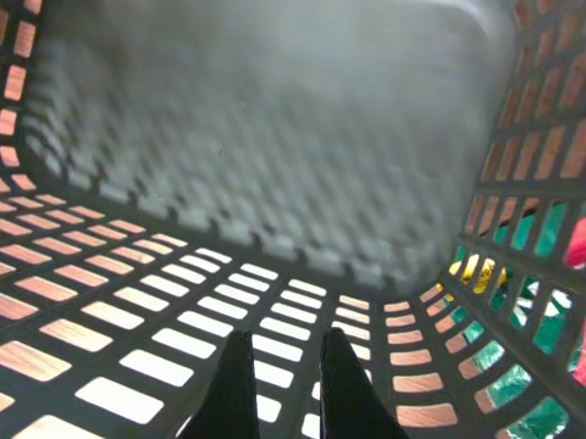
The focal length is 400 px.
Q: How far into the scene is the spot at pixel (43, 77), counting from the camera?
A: 0.337 m
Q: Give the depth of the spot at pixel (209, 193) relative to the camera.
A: 0.315 m
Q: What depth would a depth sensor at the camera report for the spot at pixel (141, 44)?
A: 0.320 m
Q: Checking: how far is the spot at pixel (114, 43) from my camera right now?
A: 0.324 m
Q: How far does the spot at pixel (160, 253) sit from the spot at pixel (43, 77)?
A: 0.196 m
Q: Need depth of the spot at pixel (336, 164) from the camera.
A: 0.294 m
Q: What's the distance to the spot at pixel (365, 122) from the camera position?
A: 0.289 m
